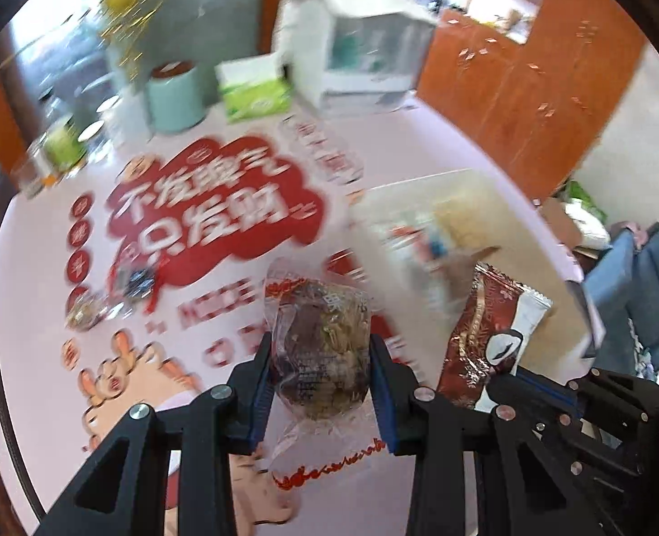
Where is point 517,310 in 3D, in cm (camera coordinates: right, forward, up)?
(9.3, 11.4, -2.0)

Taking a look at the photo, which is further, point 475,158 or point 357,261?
point 475,158

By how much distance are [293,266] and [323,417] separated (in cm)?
24.8

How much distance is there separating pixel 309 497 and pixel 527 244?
42.0cm

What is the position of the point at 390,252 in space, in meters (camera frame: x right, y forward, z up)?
(0.062, 0.279, 0.015)

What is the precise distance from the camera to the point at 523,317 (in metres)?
0.11

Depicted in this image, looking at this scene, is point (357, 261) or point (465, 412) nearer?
point (465, 412)

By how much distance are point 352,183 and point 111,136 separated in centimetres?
48.8

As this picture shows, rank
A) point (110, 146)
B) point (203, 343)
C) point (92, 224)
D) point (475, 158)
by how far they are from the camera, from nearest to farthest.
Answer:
point (203, 343), point (92, 224), point (110, 146), point (475, 158)

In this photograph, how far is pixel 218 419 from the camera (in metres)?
0.06

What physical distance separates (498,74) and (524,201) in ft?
4.90

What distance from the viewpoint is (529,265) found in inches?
13.11

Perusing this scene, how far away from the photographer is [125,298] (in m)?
0.27

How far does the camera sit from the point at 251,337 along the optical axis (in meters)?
0.28

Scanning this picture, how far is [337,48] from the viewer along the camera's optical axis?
0.38 m

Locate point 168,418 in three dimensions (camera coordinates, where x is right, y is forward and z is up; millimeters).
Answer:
(-48, 64, -45)

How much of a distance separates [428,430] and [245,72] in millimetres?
604

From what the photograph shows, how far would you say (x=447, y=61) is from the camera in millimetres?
1497

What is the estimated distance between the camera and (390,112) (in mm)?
583

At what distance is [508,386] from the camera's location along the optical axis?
0.10 meters

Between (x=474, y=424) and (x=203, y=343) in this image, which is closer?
(x=474, y=424)

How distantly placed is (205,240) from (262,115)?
0.31 m

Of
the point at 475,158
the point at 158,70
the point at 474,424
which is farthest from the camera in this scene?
the point at 475,158
